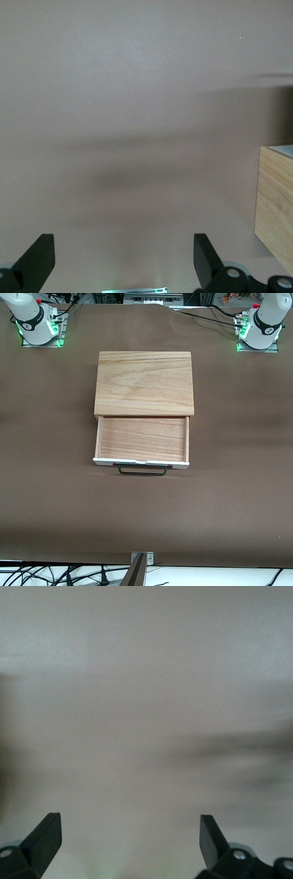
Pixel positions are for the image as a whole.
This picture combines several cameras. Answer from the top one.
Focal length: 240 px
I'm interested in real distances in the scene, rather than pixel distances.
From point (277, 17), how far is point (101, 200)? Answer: Around 0.594 m, point to point.
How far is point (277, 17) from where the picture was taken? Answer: Somewhere near 0.531 m.
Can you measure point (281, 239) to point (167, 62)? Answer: Around 0.478 m.
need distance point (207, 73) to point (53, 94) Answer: ~0.358 m
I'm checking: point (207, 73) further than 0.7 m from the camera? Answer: no
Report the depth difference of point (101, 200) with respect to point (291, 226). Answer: Point (101, 200) is 0.110 m farther back.
